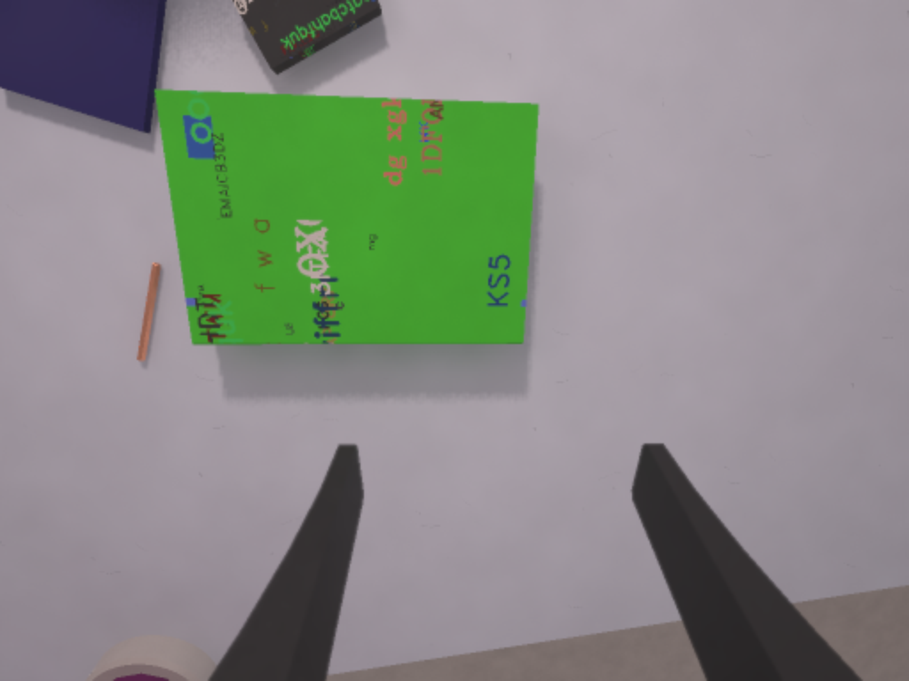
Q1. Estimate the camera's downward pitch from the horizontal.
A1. 73°

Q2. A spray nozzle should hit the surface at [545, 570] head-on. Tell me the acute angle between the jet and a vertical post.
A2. 0°

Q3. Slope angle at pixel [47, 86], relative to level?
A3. 0°

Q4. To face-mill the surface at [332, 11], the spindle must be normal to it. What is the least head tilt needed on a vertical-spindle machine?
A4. 0°

